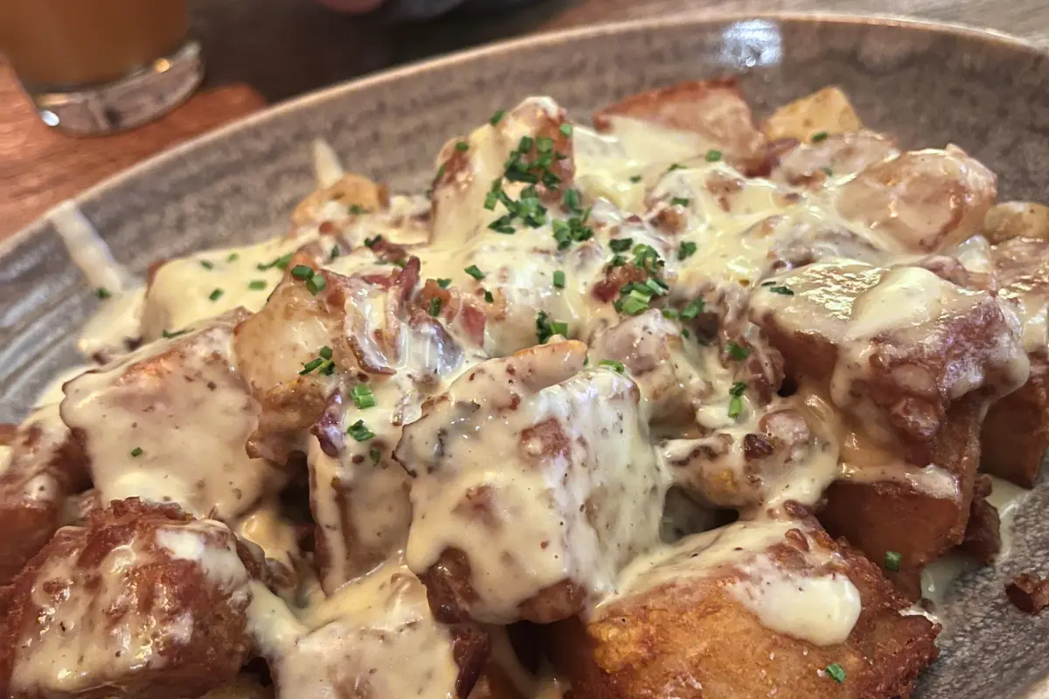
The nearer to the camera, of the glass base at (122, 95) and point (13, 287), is point (13, 287).
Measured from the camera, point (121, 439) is 31.7 cm away.
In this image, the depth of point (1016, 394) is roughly 30.5 cm.
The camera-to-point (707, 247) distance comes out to 33.3 cm.
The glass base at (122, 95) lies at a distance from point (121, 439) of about 20.3 cm.
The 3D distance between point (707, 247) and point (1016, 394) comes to 7.8 cm.
